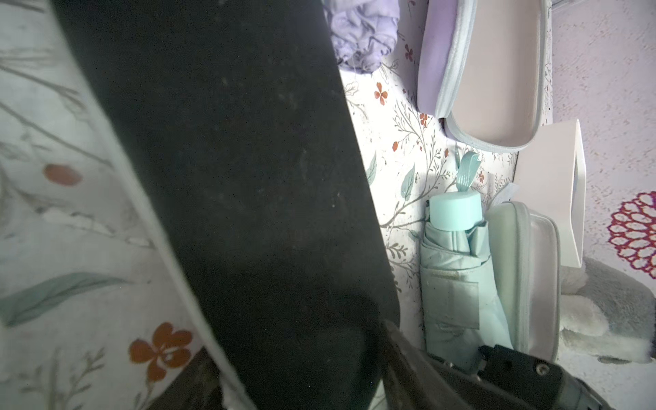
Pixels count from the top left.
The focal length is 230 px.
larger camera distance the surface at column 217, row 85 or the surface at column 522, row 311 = surface at column 522, row 311
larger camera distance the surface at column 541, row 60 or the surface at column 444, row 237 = surface at column 541, row 60
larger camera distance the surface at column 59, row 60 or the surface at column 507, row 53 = surface at column 507, row 53
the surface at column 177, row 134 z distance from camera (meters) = 0.064
